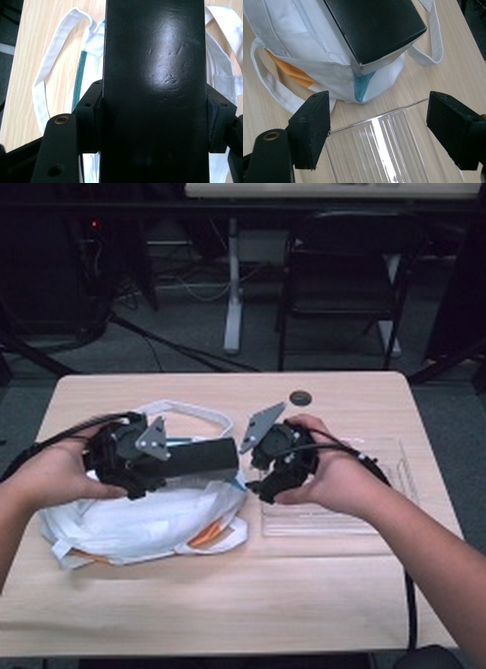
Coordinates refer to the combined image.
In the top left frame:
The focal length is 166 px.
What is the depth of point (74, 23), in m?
0.305
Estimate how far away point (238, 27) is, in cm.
20.3
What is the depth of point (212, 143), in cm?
8.3
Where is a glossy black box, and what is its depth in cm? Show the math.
Location: (156, 69)
Endpoints: (103, 91), (205, 91)
Size in pixels = 205 − 103 = 102 px
Actual size ≈ 5.3 cm
Depth = focal length × actual size / size in pixels = 166 × 5.3 / 102 = 8.6 cm
